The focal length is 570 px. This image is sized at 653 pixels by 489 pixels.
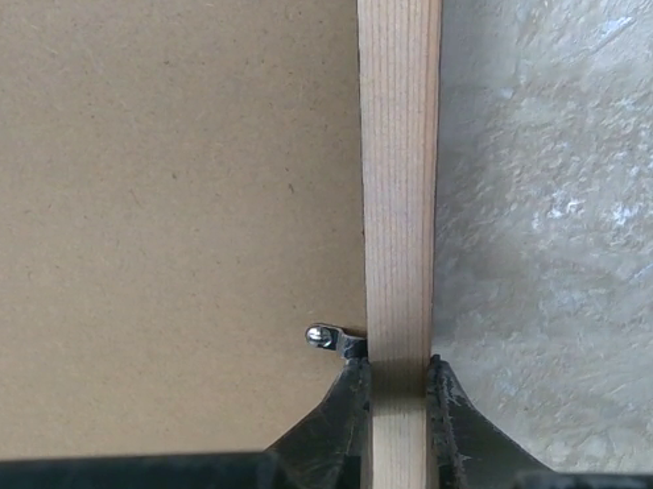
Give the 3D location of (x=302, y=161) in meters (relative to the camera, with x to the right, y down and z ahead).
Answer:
(-0.005, -0.020, 0.140)

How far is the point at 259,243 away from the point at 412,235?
4.8 centimetres

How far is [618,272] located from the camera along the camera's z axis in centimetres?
13.6

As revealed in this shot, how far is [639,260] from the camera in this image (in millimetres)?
134

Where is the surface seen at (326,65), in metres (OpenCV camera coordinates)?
(0.000, -0.039, 0.129)

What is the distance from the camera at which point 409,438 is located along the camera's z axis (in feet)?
0.437

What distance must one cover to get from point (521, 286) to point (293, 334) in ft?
0.211

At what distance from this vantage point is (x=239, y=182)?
0.476 feet

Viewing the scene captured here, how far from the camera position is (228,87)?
0.135m

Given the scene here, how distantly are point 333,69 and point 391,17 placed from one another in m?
0.027

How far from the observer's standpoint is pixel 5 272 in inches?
6.71

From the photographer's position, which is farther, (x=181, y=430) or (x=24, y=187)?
(x=181, y=430)

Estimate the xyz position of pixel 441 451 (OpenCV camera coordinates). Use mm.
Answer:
(17, 31, 83)

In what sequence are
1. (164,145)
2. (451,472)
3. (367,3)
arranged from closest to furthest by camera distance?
1. (451,472)
2. (367,3)
3. (164,145)

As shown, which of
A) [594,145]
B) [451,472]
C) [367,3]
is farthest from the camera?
[594,145]

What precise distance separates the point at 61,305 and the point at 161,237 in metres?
0.041

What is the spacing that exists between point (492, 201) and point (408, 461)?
0.067m

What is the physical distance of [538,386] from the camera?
0.156 meters

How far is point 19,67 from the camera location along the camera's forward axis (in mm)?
143

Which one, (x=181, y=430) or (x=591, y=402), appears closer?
(x=591, y=402)

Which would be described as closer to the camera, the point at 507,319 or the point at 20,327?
the point at 507,319

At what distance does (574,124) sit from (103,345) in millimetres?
143

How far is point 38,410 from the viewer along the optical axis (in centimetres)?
19.4
